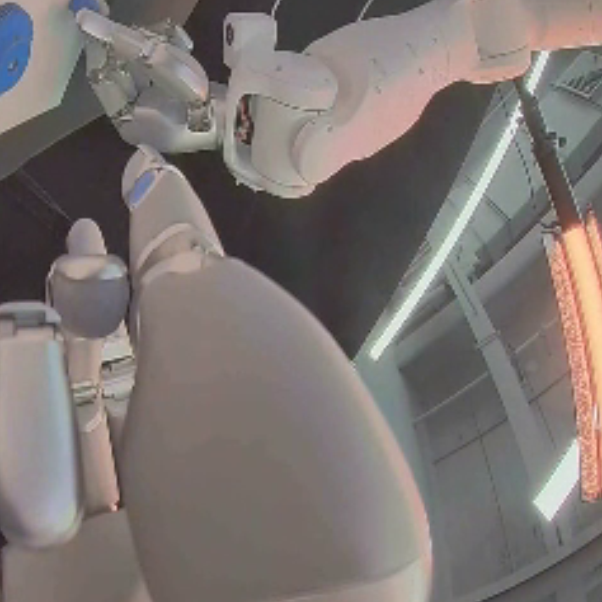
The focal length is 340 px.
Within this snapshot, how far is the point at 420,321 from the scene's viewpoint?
10.657 ft

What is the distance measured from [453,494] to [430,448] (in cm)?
40.8

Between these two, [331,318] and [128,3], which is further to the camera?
[331,318]

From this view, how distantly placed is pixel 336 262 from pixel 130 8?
102.8 centimetres

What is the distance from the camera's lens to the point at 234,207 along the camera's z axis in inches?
43.33

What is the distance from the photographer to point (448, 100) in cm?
128.7

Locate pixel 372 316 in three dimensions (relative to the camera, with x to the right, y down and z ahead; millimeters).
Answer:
(288, 48, 1412)

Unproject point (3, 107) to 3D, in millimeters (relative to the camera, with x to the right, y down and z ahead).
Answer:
(-241, -139, 197)

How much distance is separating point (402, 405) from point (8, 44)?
3.276m

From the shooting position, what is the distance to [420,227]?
138.3 centimetres

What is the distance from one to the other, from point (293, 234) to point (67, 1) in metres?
1.017

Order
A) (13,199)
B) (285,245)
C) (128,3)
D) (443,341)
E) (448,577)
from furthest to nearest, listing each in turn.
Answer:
1. (443,341)
2. (448,577)
3. (285,245)
4. (13,199)
5. (128,3)

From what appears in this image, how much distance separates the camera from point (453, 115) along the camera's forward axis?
132.0 centimetres

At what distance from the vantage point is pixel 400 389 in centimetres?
315.0

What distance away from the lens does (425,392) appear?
123.51 inches

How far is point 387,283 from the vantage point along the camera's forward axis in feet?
4.581

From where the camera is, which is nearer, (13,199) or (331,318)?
(13,199)

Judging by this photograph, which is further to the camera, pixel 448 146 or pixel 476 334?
pixel 476 334

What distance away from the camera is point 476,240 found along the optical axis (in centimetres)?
342.4

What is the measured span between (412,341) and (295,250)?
2327mm

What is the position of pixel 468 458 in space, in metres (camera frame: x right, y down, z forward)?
(1.501, 1.039, 2.807)

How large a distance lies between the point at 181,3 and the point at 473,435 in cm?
318.3

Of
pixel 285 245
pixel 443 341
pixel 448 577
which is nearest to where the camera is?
pixel 285 245
